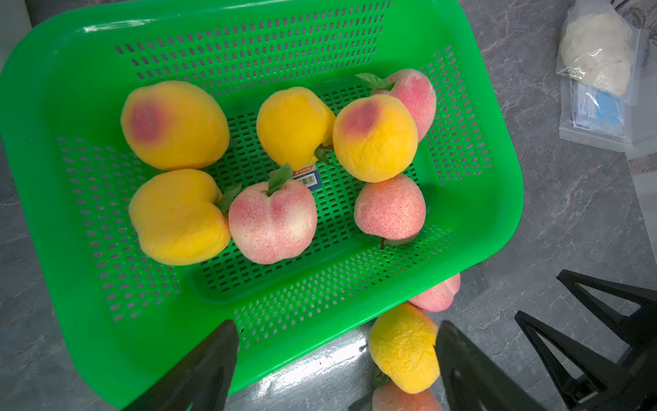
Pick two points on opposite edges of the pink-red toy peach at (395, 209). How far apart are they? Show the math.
Real size ~ 7.1 cm
Endpoints: (355, 222), (424, 201)
Size in pixels = sqrt((424 - 355)**2 + (222 - 201)**2) = 72 px
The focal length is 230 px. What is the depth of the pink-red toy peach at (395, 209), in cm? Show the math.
Depth = focal length * real size / size in pixels = 230 * 7.1 / 72 = 22.7 cm
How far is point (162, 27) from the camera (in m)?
0.173
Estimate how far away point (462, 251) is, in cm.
20.6
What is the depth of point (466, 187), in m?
0.260
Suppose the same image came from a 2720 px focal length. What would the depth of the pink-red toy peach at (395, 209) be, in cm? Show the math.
Depth = focal length * real size / size in pixels = 2720 * 7.1 / 72 = 268.2 cm
